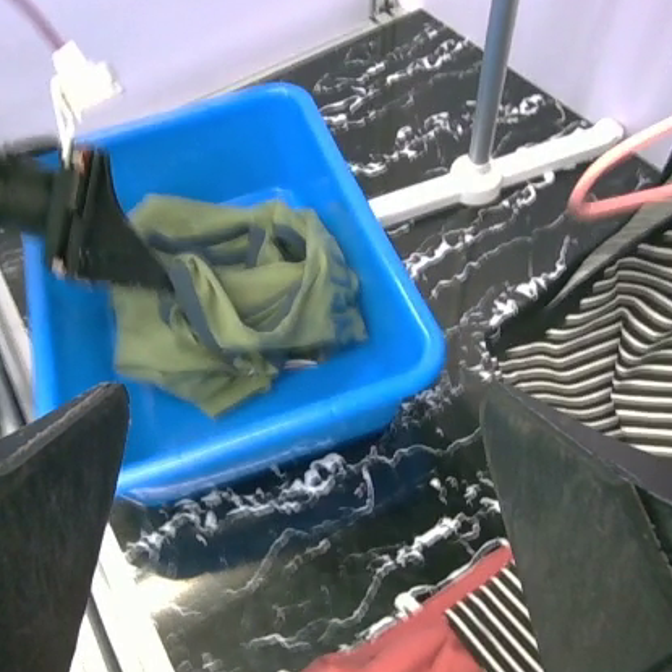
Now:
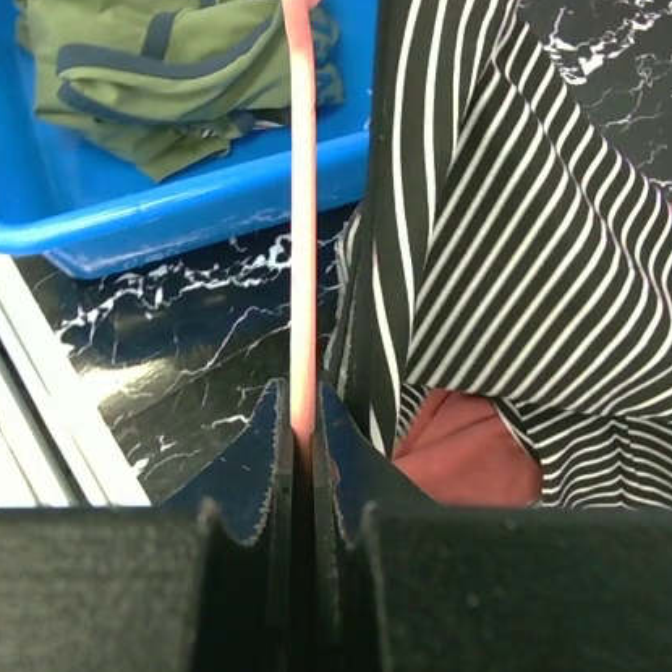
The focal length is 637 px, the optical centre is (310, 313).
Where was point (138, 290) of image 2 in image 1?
[192, 514]
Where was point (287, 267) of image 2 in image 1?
[320, 490]
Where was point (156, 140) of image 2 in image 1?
[209, 382]
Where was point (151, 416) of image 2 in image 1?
[198, 634]
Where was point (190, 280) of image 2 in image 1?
[236, 504]
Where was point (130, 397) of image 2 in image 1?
[181, 615]
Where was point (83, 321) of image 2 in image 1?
[145, 543]
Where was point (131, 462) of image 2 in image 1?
out of view
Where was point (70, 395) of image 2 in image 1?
[130, 613]
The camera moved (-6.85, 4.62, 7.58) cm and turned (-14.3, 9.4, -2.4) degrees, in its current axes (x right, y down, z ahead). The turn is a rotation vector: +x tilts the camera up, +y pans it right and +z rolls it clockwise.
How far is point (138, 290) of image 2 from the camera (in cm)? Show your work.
Match in image 1: (192, 514)
Lens distortion: small
Without the rotation = (192, 514) rotated by (14.3, -9.4, 2.4) degrees = (82, 346)
Disparity in x = 82 - 138 = -56 px
Pixels from centre = 82 - 310 = -228 px
Depth = (focal length * move right - pixels from centre * move ahead) / disparity = (637 * (-6.85) - (-228) * 7.58) / (-56) = (-4363.45 - (-1728.24)) / (-56) = -2635.21 / (-56) = 47.1 cm
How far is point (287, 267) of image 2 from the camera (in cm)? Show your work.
Match in image 1: (320, 490)
Lens distortion: small
Without the rotation = (320, 490) rotated by (14.3, -9.4, 2.4) degrees = (212, 326)
Disparity in x = 212 - 287 = -75 px
Pixels from centre = 212 - 310 = -98 px
Depth = (focal length * move right - pixels from centre * move ahead) / disparity = (637 * (-6.85) - (-98) * 7.58) / (-75) = (-4363.45 - (-742.84)) / (-75) = -3620.61 / (-75) = 48.3 cm
